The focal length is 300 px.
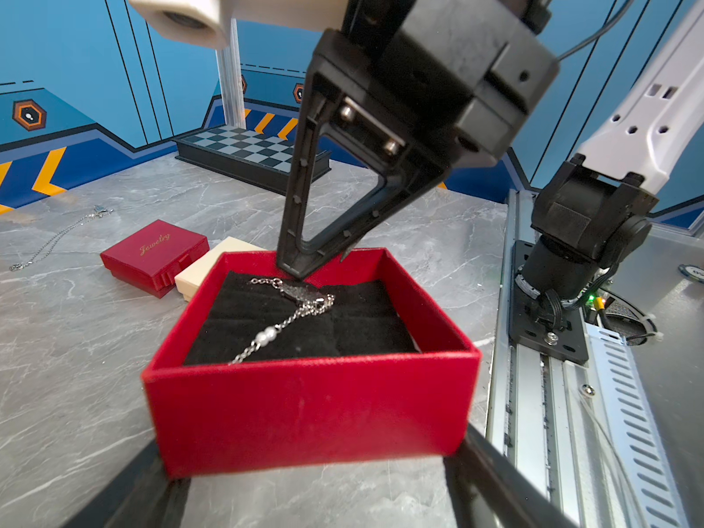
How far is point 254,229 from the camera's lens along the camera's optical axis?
1.458ft

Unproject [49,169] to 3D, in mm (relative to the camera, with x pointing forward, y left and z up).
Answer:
(475, 549, 161)

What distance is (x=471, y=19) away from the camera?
8.1cm

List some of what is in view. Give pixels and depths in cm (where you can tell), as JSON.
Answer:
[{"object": "open red jewelry box", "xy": [309, 411], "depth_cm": 6.9}, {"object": "cream box", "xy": [200, 272]}, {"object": "silver necklace", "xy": [313, 306]}, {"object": "closed red box", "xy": [155, 253], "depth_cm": 32.3}]

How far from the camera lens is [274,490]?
0.209m

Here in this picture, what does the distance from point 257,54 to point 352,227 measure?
2.618 feet

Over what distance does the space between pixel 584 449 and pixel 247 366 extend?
31.6 cm

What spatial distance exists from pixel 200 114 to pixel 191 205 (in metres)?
0.398

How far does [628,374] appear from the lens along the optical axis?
0.331 metres

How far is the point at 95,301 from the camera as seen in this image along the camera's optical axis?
1.002ft

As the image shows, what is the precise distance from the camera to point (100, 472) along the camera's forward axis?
0.197m

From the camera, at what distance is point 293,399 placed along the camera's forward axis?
0.067m

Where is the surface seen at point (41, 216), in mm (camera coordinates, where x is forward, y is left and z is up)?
(408, 485, 69)

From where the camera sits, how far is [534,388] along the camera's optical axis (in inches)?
12.01

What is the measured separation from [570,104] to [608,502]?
1.770ft

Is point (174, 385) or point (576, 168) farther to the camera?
point (576, 168)

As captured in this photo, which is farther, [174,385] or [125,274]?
[125,274]
